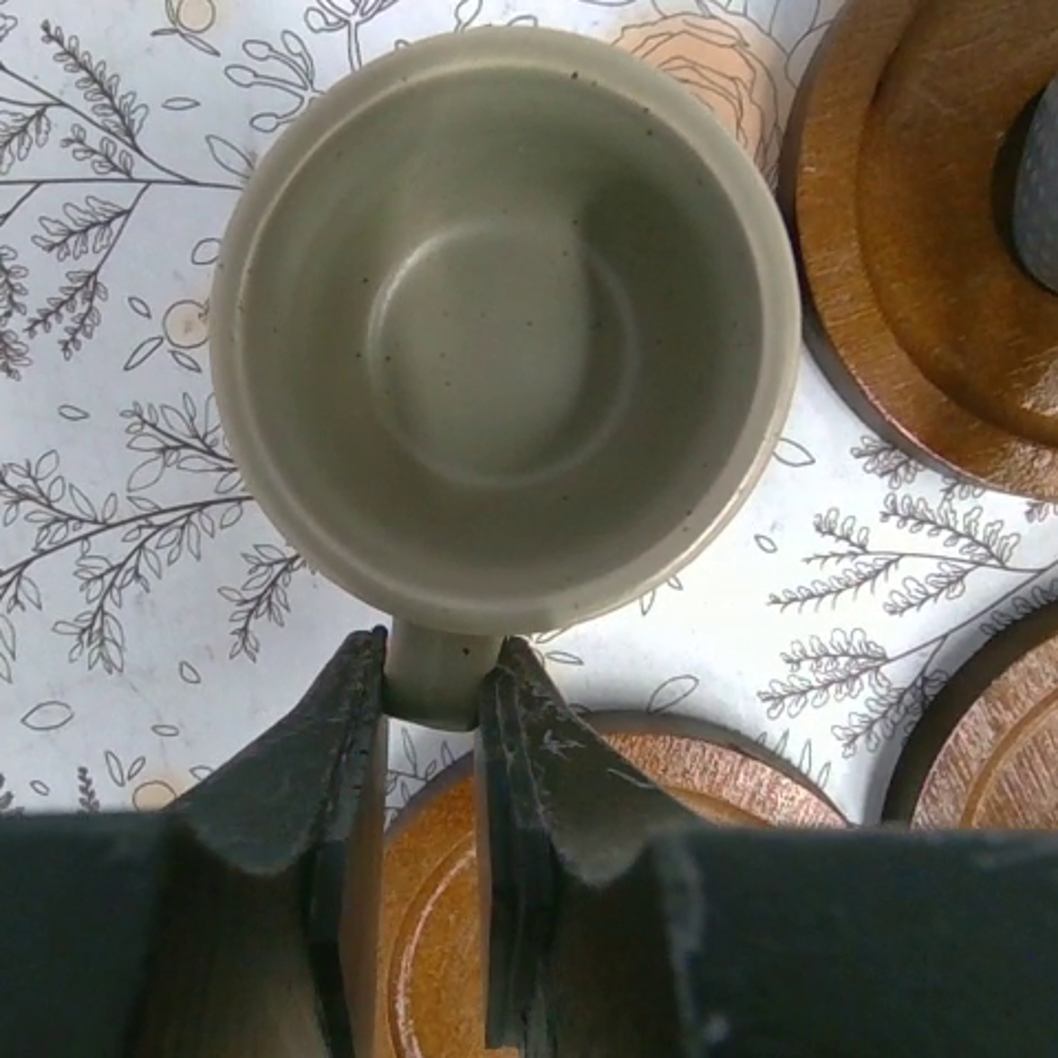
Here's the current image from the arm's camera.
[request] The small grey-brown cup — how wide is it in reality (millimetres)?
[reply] 66 mm.
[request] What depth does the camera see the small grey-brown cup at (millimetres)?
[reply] 129 mm.
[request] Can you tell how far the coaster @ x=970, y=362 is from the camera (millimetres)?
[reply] 165 mm.
